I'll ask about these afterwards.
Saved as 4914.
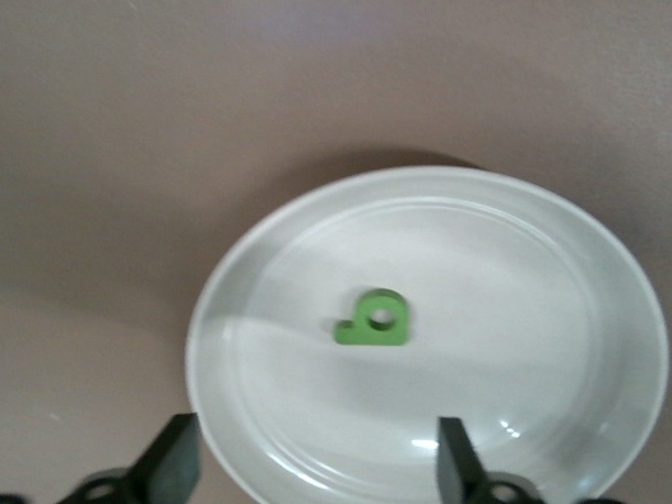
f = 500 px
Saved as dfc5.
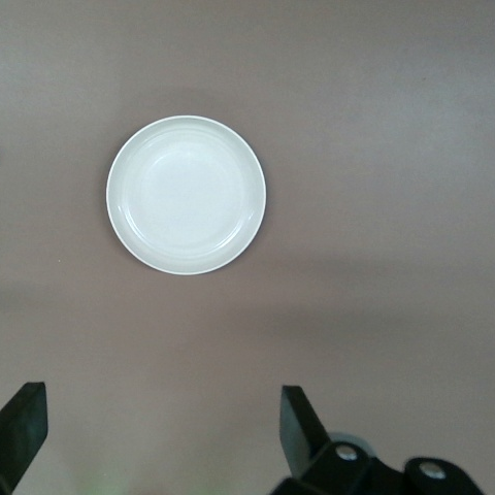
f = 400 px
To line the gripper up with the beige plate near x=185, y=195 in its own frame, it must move 87 millimeters up.
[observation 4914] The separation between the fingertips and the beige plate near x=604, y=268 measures 122 millimeters.
